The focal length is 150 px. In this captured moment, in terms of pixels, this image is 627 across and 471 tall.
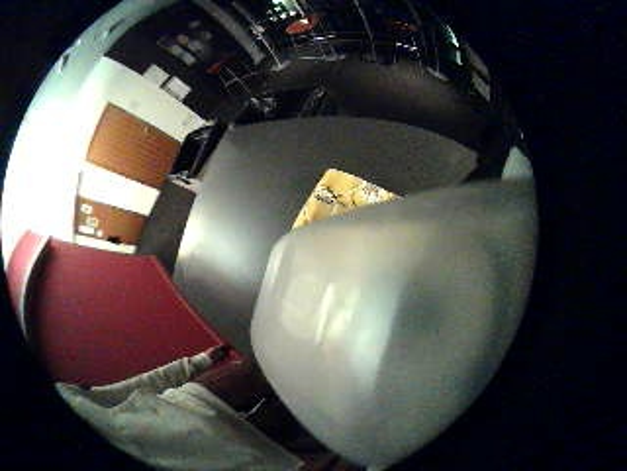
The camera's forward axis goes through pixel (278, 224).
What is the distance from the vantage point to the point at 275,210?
325mm

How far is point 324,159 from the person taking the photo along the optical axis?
30.1cm

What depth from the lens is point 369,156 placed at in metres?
0.26

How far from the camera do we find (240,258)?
0.34 metres

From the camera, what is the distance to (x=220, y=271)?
35.7 centimetres

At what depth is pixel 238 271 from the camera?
332mm

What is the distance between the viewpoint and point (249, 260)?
12.79 inches

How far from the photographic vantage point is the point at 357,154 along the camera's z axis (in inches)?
10.63

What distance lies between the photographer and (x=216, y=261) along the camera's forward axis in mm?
370
